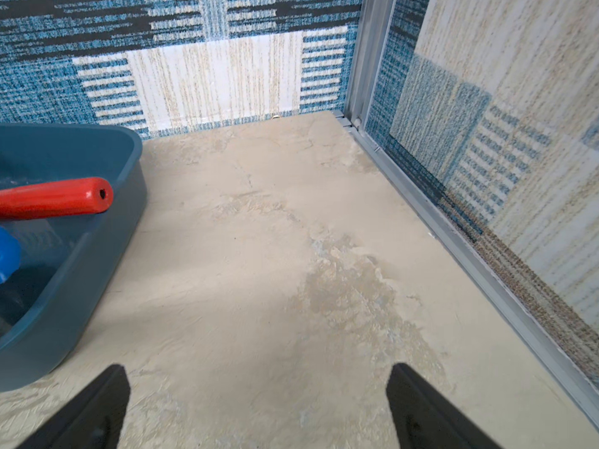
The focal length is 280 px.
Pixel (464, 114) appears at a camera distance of 33.8 centimetres.
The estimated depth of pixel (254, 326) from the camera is 23.6 centimetres.
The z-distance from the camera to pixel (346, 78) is 50.6 centimetres.
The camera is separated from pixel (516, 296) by 30.5 centimetres.
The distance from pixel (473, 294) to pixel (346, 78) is 37.7 centimetres.
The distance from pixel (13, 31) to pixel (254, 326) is 44.4 centimetres.
